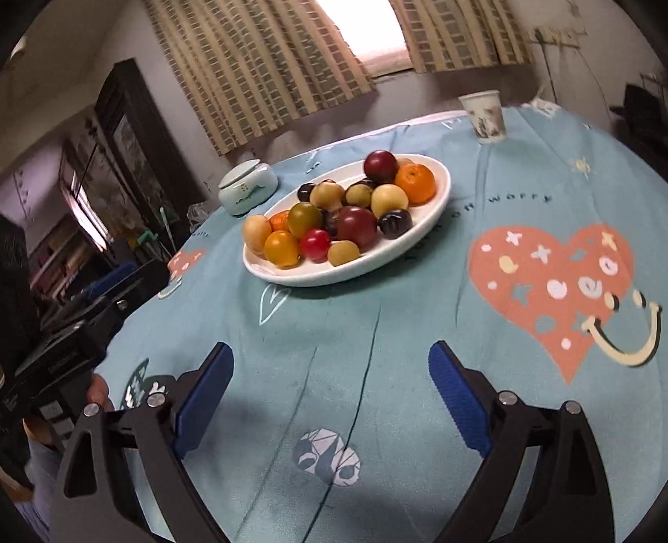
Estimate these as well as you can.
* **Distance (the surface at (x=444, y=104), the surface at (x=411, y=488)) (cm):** 113.8
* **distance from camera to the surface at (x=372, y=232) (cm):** 23.5
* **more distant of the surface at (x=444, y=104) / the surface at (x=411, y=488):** surface at (x=444, y=104)
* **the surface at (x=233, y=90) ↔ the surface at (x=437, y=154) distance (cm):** 111.3
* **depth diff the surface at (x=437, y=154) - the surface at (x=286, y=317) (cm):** 12.5
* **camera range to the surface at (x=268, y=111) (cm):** 103.9
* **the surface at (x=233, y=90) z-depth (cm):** 96.5
